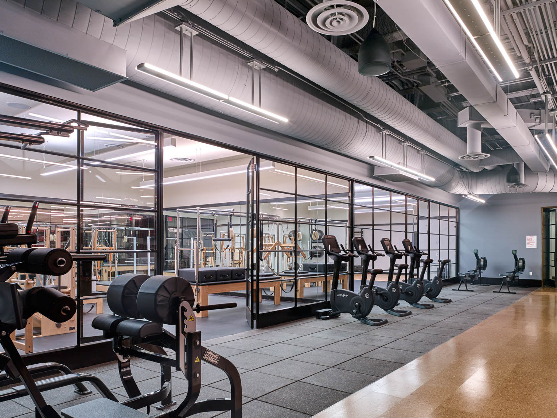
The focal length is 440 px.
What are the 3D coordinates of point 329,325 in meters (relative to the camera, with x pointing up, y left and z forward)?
(-1.88, -0.84, 7.13)

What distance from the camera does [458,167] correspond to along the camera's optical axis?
12.3 m

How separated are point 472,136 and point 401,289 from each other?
342 cm

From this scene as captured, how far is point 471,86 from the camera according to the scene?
5.52 metres

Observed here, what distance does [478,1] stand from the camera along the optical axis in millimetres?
2769

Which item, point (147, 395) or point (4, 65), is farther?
point (4, 65)

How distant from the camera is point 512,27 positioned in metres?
4.99

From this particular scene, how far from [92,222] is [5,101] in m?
1.75

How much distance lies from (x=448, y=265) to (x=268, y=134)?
10.1 metres

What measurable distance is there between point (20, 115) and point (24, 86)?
20.3 inches

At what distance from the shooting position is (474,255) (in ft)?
49.6

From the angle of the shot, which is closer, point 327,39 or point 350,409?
point 350,409

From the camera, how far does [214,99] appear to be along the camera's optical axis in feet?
16.5

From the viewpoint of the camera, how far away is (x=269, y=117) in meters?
5.29

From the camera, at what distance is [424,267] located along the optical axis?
31.3ft

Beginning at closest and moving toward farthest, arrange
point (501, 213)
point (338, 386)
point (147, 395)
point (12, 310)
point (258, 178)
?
point (12, 310) → point (147, 395) → point (338, 386) → point (258, 178) → point (501, 213)

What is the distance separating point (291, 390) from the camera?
13.2 ft

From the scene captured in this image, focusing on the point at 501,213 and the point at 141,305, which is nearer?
the point at 141,305

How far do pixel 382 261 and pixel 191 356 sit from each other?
1680cm

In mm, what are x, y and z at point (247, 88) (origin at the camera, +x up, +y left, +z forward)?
(1426, 360, 5184)

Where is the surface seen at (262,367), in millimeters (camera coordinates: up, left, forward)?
(-1683, 162, 4759)

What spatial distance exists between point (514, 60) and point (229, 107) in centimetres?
418

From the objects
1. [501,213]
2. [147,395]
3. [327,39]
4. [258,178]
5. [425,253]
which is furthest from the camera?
[501,213]
